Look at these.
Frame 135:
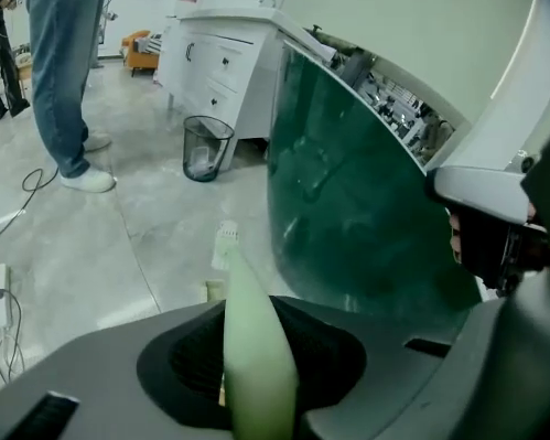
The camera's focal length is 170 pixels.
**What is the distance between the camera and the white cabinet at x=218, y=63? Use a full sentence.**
The z-distance from the camera to the white cabinet at x=218, y=63 is 60.0 centimeters.

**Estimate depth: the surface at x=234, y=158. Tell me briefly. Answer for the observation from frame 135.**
The surface at x=234, y=158 sits 102.0 centimeters from the camera.

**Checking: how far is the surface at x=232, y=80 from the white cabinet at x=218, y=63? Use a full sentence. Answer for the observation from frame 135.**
The white cabinet at x=218, y=63 lies at a distance from the surface at x=232, y=80 of about 15.8 centimeters.

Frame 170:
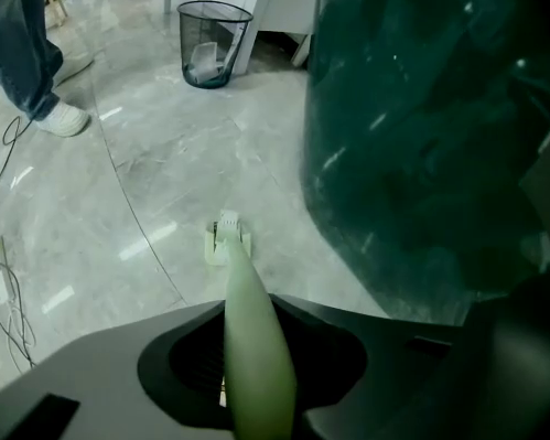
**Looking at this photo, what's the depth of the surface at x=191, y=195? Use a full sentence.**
From where the picture was taken, the surface at x=191, y=195 is about 41.5 centimeters away.

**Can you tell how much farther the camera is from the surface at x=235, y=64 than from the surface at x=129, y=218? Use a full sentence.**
The surface at x=235, y=64 is farther from the camera than the surface at x=129, y=218 by 16.2 centimeters.

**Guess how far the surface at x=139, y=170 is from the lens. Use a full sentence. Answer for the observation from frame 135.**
Looking through the camera, the surface at x=139, y=170 is about 65.6 centimeters away.

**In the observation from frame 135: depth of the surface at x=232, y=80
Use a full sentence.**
The z-distance from the camera to the surface at x=232, y=80 is 60.7 centimeters.

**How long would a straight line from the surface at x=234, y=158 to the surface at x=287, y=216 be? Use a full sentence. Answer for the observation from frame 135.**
A string stretched from the surface at x=234, y=158 to the surface at x=287, y=216 would measure 76.0 centimeters.

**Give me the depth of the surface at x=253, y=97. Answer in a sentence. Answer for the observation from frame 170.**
The camera's distance to the surface at x=253, y=97 comes out to 55.5 centimeters.

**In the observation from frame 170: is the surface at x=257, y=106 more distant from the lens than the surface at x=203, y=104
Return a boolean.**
true

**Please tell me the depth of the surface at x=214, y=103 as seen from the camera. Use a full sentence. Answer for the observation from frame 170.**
The camera is separated from the surface at x=214, y=103 by 49.0 centimeters.

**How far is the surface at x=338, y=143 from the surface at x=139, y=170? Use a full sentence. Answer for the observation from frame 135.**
From the surface at x=338, y=143 to the surface at x=139, y=170 it is 89.4 centimeters.

